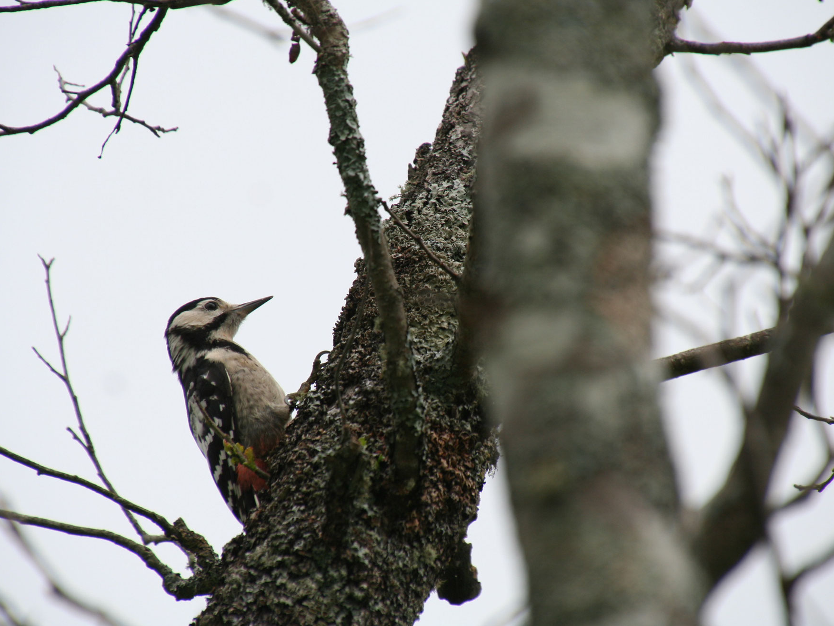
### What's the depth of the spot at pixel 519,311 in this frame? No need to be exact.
33 centimeters

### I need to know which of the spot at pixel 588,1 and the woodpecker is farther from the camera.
The woodpecker

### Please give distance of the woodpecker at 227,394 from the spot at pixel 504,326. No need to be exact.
53 centimeters

